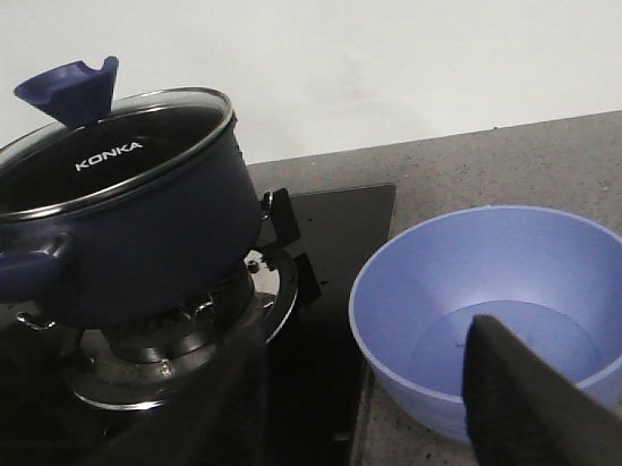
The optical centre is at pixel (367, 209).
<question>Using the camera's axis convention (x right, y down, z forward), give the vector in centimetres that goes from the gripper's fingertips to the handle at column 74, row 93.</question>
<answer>(-18.0, -10.3, 22.5)</answer>
